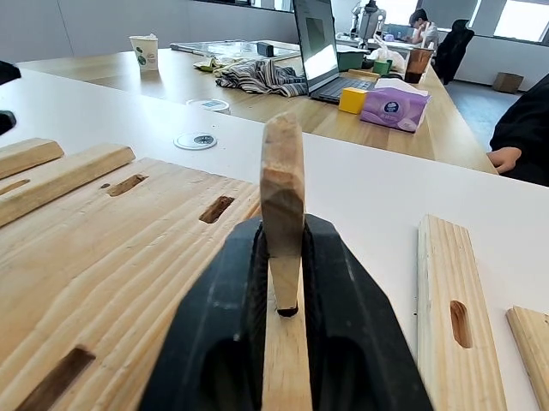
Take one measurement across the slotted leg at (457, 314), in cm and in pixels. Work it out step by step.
True size ≈ 4.1 cm
Edges: (418, 322), (486, 309)
Size in pixels = sqrt((486 - 418)^2 + (322 - 309)^2) = 69 px
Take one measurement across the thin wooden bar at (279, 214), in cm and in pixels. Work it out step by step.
True size ≈ 1.3 cm
Edges: (262, 214), (304, 214)
Size in pixels = 304 - 262 = 42 px
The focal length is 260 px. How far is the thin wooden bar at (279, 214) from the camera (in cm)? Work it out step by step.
Depth = focal length * true size / size in pixels = 260 * 1.3 / 42 = 8.0 cm
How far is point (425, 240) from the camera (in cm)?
21.6
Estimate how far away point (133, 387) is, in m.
0.109
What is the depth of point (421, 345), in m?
0.152
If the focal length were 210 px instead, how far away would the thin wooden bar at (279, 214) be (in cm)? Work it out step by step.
Depth = focal length * true size / size in pixels = 210 * 1.3 / 42 = 6.5 cm
